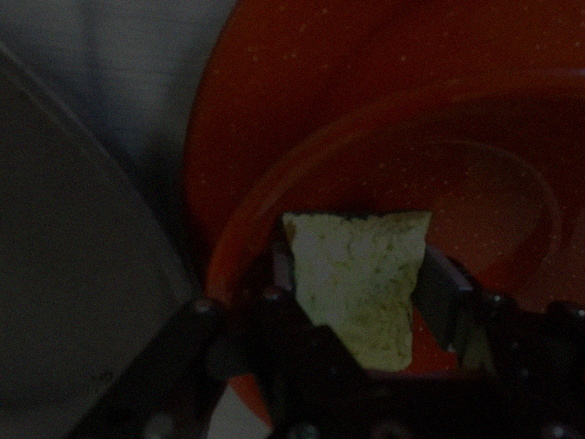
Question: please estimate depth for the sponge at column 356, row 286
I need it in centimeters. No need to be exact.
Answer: 16

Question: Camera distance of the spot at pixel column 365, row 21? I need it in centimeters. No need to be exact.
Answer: 14

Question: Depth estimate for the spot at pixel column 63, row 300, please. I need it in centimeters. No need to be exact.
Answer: 22

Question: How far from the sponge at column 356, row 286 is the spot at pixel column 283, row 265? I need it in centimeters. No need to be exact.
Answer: 3

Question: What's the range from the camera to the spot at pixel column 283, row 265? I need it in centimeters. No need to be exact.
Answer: 15

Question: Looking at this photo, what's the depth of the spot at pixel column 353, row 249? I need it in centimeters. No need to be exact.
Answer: 15

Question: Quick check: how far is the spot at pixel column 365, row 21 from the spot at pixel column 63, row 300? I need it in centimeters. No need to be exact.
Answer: 19

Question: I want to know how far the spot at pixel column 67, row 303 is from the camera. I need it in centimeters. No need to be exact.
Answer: 22

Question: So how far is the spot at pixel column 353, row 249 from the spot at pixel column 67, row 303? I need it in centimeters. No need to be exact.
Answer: 16

